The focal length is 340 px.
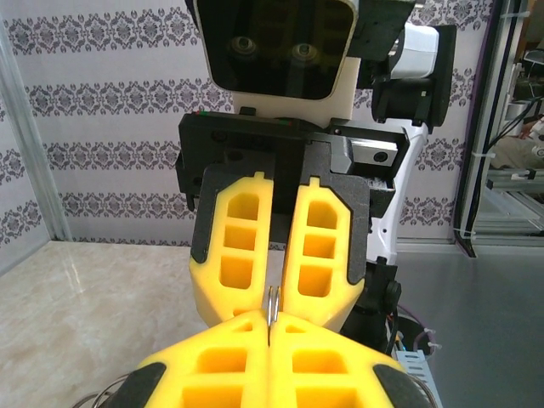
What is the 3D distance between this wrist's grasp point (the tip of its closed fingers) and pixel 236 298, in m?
0.02

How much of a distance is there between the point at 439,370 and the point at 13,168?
3.153 ft

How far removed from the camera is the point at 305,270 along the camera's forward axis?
111mm

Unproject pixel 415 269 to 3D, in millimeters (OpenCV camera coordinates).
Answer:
(303, 127, 678)

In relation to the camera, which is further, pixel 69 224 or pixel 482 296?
pixel 69 224

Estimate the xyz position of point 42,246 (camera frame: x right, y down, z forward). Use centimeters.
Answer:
(-57.5, 10.0, 84.8)

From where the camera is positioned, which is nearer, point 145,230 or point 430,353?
point 430,353

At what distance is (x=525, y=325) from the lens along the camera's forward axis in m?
0.53

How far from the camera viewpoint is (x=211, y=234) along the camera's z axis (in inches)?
4.51

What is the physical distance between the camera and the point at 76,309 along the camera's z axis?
23.92 inches

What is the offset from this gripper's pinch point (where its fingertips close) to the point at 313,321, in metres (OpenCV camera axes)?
(0.013, 0.000, 0.007)

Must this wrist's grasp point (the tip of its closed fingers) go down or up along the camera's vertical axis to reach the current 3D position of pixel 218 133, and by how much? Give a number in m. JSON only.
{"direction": "up", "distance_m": 0.064}

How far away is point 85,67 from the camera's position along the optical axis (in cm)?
72.9

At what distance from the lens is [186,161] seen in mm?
146

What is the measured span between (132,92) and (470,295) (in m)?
0.80

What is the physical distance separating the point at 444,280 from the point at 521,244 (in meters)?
0.25

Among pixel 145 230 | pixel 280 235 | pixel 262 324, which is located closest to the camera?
pixel 262 324

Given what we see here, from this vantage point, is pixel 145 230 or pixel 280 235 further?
pixel 145 230

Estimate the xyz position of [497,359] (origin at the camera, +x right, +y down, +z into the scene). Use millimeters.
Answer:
(331, 219, 473)

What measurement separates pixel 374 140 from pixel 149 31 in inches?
27.08

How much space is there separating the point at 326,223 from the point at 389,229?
1.132 ft

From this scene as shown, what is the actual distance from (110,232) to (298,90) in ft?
2.95

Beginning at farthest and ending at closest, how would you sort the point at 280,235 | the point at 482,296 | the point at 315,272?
the point at 482,296 → the point at 280,235 → the point at 315,272

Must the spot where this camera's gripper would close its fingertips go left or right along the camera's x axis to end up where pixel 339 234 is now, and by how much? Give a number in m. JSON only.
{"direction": "right", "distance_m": 0.025}

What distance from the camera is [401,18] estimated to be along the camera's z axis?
0.10 meters

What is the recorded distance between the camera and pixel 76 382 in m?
0.47

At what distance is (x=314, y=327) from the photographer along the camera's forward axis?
8.1cm
